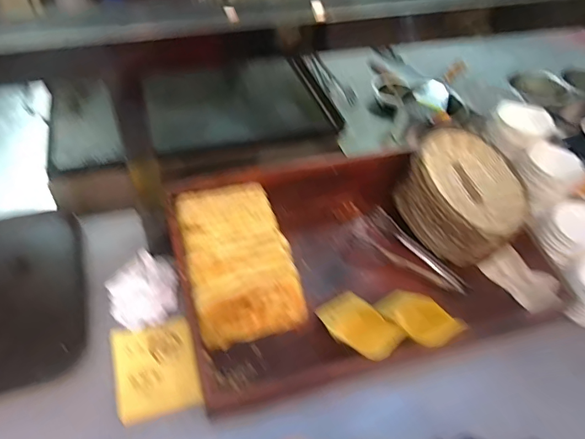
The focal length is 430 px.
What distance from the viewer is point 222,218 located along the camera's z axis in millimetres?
751

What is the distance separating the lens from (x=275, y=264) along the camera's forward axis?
713mm

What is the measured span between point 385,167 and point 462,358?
1.166 feet

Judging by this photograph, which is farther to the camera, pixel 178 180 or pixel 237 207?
pixel 178 180

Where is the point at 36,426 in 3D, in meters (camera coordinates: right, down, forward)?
(-0.359, 0.291, 0.576)

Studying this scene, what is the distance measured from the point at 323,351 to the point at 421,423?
182mm

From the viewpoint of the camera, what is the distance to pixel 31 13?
2059mm

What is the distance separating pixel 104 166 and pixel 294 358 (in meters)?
0.544

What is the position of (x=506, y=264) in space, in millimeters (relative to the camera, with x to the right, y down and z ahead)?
(376, 79, 812)

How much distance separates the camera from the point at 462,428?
0.703 metres

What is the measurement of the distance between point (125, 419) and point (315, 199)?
1.627 ft

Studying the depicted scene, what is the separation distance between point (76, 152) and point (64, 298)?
315mm

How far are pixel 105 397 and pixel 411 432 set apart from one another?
0.468 m

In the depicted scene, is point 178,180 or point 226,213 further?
point 178,180

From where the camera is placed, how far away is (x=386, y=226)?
33.78 inches

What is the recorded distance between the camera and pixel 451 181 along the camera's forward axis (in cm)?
78.7

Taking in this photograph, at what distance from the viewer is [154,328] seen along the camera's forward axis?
2.250 ft

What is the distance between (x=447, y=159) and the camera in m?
0.816

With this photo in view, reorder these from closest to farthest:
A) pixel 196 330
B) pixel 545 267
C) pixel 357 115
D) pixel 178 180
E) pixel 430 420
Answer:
pixel 196 330, pixel 430 420, pixel 545 267, pixel 178 180, pixel 357 115

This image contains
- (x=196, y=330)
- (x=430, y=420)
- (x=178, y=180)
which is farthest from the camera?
(x=178, y=180)

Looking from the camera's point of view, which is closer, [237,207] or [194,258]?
[194,258]

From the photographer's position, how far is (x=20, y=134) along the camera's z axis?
3.440 ft

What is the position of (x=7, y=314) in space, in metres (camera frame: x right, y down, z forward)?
(-0.468, 0.156, 0.667)
